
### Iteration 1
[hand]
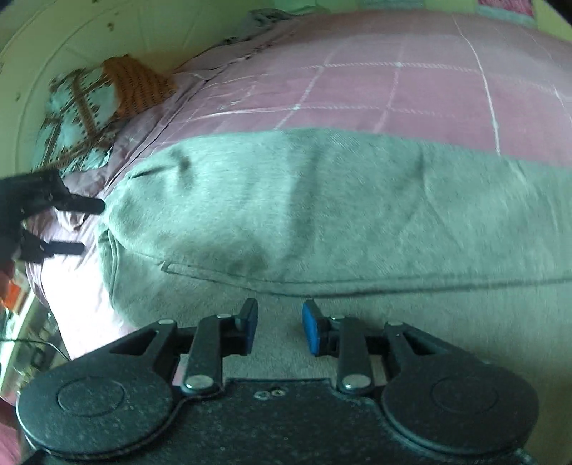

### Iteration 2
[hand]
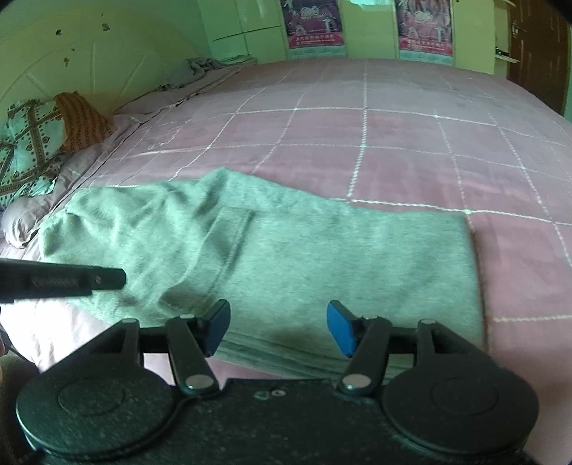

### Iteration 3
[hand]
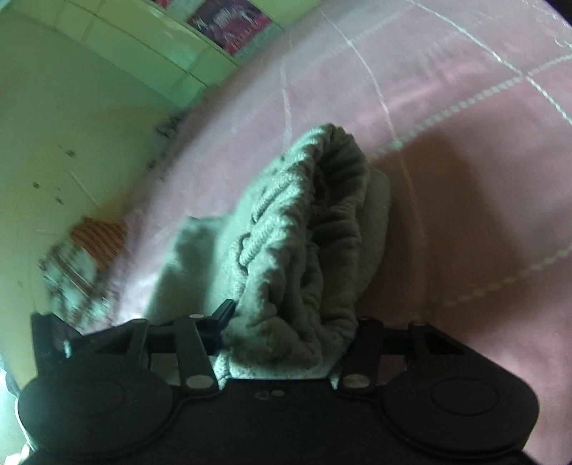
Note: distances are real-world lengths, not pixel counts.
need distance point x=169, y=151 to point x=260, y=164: Approx. 97.6 cm.
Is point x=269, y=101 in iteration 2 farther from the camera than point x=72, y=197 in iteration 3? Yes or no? No.
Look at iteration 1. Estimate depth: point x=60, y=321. Approx. 32.2 cm.
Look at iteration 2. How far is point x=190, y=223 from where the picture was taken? Approx. 31.4 cm.
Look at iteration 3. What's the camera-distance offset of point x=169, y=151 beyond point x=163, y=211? Approx. 43.5 cm.
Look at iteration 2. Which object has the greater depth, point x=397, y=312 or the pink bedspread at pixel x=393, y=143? The pink bedspread at pixel x=393, y=143.
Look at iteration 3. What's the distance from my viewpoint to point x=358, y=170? Approx. 13.5 cm.
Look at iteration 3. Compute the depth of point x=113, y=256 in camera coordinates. Approx. 86.2 cm.
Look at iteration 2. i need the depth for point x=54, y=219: Approx. 34.8 cm.
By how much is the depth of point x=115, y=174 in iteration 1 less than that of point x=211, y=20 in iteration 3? 71.9 cm.
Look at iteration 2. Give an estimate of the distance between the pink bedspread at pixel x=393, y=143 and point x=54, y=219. Approx. 60.6 cm.
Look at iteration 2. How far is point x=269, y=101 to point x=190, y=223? Approx. 46.5 cm.
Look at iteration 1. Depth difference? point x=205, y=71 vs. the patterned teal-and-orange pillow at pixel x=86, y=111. Approx. 15.7 cm.
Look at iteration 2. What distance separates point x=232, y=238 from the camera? Approx. 28.8 cm.
